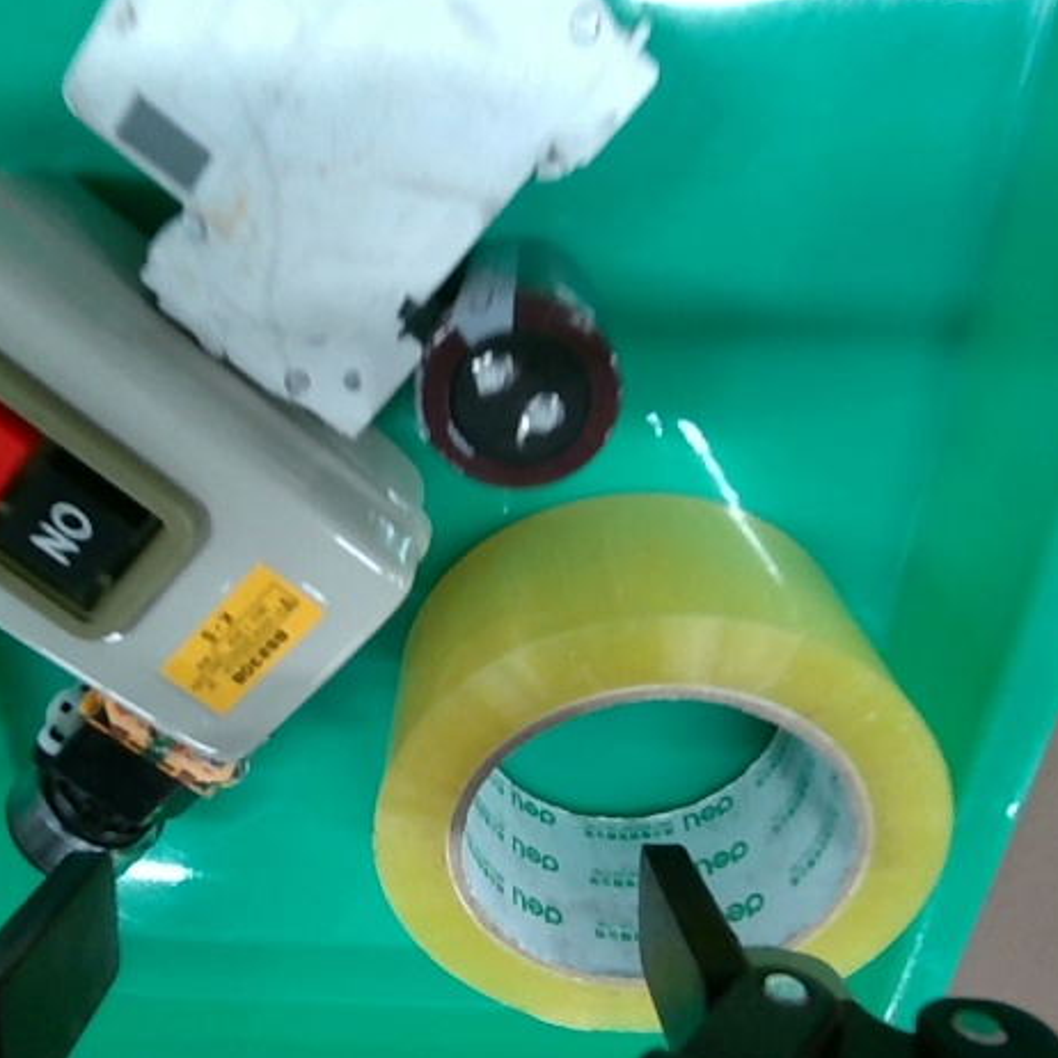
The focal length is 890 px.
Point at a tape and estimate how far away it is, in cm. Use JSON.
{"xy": [662, 754], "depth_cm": 22.1}
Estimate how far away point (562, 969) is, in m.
0.192
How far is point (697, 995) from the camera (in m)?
0.114
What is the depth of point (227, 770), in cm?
19.5
